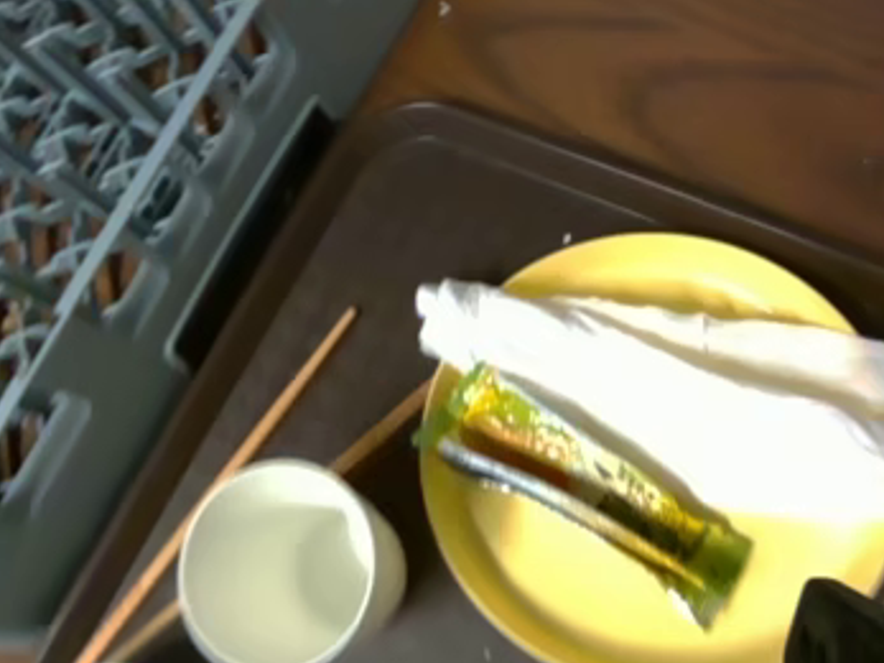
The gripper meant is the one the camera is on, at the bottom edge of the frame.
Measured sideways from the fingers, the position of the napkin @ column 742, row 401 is 15.1 centimetres right.
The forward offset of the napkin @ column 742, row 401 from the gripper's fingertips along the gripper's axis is 22.8 centimetres.
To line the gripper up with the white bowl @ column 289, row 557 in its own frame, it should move 3.5 centimetres left and 15.3 centimetres down.
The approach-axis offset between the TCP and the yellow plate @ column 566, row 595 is 19.9 centimetres.
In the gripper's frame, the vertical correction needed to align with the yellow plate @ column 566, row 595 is 16.6 centimetres down.
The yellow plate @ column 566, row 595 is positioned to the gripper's right.
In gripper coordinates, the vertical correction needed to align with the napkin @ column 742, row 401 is 9.0 centimetres down.
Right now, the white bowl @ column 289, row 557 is 25.9 centimetres from the gripper tips.
